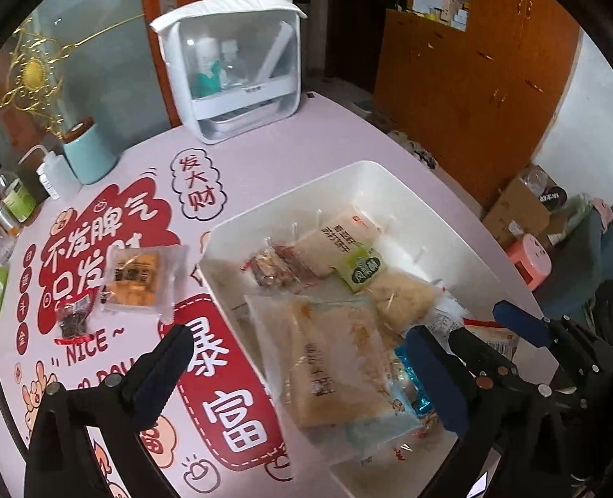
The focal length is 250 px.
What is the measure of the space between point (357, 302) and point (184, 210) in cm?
28.7

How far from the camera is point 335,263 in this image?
0.294 meters

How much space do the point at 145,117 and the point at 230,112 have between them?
0.925 ft

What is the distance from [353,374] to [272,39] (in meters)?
0.530

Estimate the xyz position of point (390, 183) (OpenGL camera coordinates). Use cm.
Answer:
(10.3, 7.9, -28.9)

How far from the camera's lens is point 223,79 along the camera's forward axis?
37.5 centimetres

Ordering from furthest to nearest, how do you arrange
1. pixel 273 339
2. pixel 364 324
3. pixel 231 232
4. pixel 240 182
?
1. pixel 240 182
2. pixel 231 232
3. pixel 364 324
4. pixel 273 339

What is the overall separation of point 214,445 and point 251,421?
0.165 feet

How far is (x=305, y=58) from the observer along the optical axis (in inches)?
93.78

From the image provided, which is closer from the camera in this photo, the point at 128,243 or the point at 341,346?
the point at 341,346

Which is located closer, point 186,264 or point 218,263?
point 218,263

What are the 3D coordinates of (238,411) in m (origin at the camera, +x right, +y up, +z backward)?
(-0.068, -0.164, -0.211)

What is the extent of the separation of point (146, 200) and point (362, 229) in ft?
1.168

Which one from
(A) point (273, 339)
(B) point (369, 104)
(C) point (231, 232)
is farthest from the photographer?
(B) point (369, 104)

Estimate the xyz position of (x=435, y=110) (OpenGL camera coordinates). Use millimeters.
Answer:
(913, 971, -1414)

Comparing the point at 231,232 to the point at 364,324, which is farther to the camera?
the point at 231,232

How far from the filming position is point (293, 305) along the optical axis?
191 millimetres

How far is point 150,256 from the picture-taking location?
10.33 inches

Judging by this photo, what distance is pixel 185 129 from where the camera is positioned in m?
0.498

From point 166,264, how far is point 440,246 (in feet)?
1.056

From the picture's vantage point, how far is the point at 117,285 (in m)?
0.236

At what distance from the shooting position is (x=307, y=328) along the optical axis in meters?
0.184

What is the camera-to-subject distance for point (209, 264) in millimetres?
249
